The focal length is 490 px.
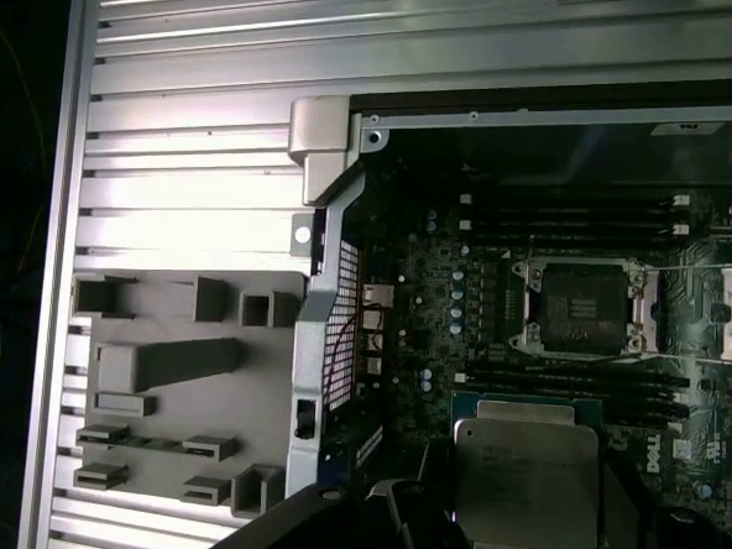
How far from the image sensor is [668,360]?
1.113 ft

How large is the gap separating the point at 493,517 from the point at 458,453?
2.3 cm

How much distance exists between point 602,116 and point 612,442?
237mm

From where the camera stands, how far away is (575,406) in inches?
6.67

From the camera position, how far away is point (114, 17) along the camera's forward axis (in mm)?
513

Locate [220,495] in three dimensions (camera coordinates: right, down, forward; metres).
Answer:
(-0.122, 0.186, 0.408)

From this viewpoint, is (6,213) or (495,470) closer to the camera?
(495,470)

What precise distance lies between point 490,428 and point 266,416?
30.6cm

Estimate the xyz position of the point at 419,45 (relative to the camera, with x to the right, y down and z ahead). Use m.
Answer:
(0.047, -0.200, 0.427)

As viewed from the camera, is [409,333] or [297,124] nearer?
[297,124]

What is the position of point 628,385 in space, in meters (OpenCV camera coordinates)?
(0.187, 0.079, 0.345)

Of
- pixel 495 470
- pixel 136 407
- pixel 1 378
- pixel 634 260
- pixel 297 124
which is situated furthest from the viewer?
pixel 1 378

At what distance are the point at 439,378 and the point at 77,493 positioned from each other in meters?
0.379

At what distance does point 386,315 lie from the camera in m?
0.370

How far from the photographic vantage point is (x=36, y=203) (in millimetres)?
1526

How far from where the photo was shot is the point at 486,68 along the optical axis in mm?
412

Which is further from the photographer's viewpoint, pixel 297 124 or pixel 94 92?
pixel 94 92

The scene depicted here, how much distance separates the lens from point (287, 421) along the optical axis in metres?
0.422

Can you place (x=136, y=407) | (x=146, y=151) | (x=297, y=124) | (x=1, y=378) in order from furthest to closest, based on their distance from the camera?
(x=1, y=378)
(x=146, y=151)
(x=136, y=407)
(x=297, y=124)

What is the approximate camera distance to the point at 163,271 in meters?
0.463

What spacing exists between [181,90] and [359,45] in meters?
0.184

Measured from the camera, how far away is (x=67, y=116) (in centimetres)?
51.0

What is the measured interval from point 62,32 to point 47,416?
1572 millimetres
